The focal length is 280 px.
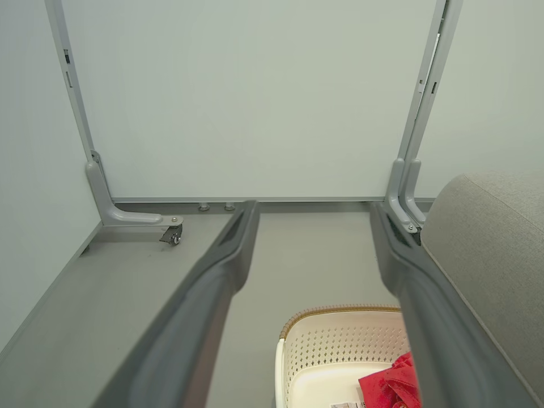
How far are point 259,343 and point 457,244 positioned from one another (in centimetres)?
48.6

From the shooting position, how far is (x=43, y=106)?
59.0 centimetres

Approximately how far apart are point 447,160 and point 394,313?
0.697 meters

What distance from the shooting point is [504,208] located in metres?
0.489

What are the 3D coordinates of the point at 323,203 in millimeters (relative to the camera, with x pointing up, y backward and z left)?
(4, -1098, -207)

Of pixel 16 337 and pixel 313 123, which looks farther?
pixel 313 123

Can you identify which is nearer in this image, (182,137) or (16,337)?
(16,337)

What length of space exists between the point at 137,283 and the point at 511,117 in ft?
4.212

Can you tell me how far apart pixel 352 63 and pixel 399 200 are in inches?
20.37

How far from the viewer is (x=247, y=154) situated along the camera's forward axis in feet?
2.927

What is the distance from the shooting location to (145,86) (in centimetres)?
77.2

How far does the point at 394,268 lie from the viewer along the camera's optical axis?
0.271 ft

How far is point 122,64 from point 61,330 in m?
0.641

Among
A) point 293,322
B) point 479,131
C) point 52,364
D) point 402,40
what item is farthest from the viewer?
point 479,131

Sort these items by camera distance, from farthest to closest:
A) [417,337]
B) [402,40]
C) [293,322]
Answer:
[402,40] > [293,322] > [417,337]

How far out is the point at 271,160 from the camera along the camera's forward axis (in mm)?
908

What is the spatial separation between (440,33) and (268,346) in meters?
0.951

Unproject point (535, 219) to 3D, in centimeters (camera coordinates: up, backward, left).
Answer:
(-2.9, -43.8, -47.1)

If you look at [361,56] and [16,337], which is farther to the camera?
[361,56]

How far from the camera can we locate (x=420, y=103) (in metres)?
0.834

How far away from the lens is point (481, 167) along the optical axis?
95.1 centimetres

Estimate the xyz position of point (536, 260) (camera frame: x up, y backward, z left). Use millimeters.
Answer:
(-96, -403, -435)

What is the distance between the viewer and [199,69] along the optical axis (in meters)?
0.757
